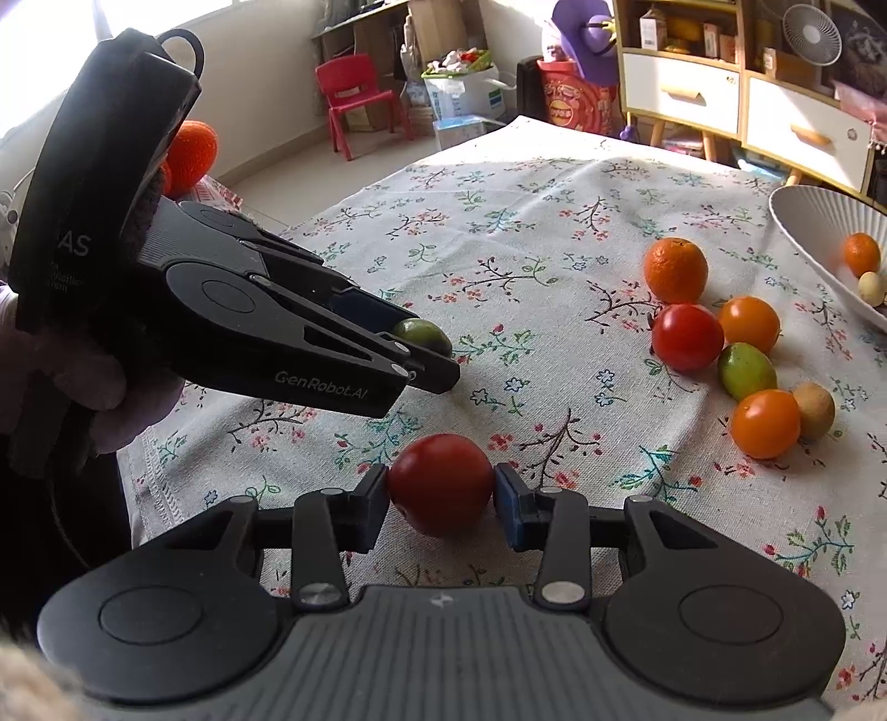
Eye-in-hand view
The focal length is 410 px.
1. Confirm or deny: the red tomato at (442, 479) is wider than 5 cm.
A) Yes B) No
B) No
2. Could you check which is nearer to the camera, the green fruit at (747, 371) or the red tomato at (442, 479)?
A) the green fruit B) the red tomato
B) the red tomato
3. Distance of the orange at (676, 269) from the lens?
A) 210.2 cm B) 20.1 cm C) 96.1 cm D) 43.9 cm
B) 20.1 cm
